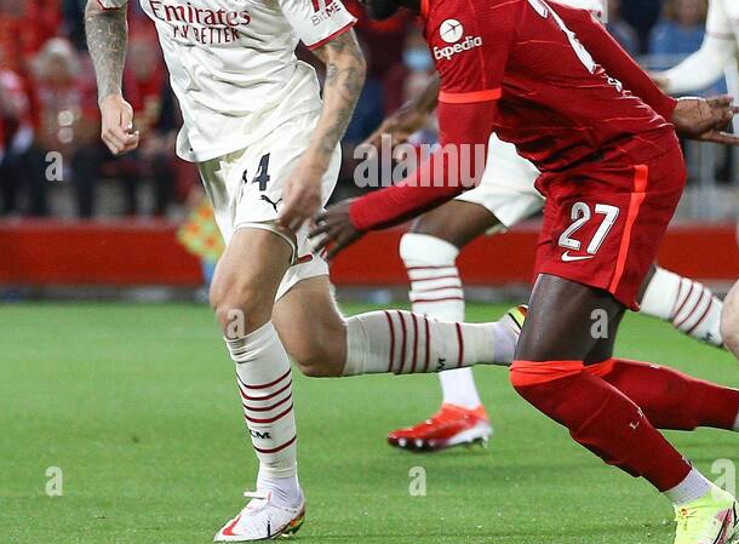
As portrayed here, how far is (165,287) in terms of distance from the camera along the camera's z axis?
17.6 metres

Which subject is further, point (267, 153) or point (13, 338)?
point (13, 338)

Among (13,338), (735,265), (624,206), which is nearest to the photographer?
(624,206)

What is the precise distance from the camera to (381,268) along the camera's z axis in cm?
1688

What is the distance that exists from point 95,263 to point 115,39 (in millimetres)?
10310

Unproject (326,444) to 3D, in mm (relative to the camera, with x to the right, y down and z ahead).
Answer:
(-177, 709, 9016)

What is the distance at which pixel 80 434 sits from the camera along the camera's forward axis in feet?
30.6

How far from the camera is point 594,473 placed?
8.13 m

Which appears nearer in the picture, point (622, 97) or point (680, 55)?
point (622, 97)

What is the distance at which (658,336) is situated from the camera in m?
14.3

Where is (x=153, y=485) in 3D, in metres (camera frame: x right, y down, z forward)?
(-0.78, 0.77, 7.87)

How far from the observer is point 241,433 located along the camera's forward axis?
9313mm

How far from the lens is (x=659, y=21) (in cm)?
1736

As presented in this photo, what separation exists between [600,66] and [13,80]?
11.4 meters

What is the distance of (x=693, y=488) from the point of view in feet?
20.3

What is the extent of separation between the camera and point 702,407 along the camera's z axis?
22.4 ft

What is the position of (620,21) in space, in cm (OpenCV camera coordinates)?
(201, -201, 1739)

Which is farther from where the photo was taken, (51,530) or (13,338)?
(13,338)

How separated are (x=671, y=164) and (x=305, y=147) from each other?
1111 mm

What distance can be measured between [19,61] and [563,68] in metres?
11.8

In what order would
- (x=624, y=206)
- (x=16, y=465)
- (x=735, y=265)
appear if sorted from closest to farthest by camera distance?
(x=624, y=206), (x=16, y=465), (x=735, y=265)

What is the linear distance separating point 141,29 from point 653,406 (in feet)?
35.4

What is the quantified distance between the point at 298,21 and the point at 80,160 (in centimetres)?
1080
